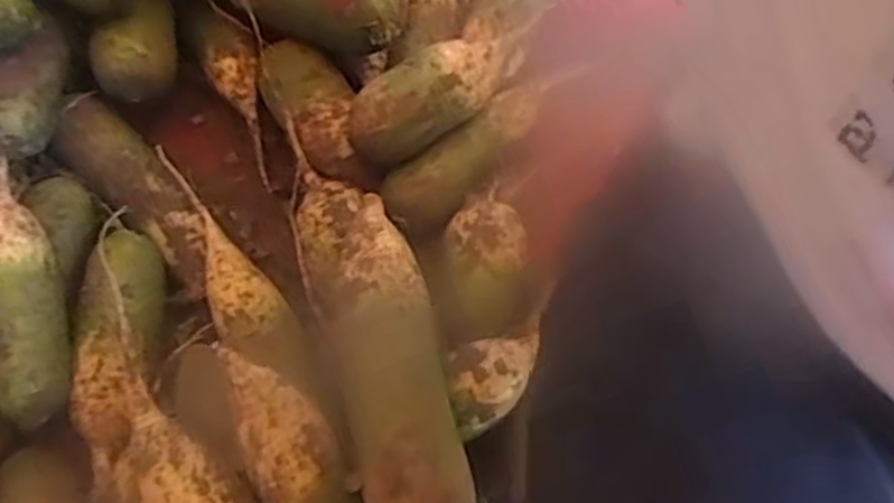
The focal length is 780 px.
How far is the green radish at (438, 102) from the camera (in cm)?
64.5
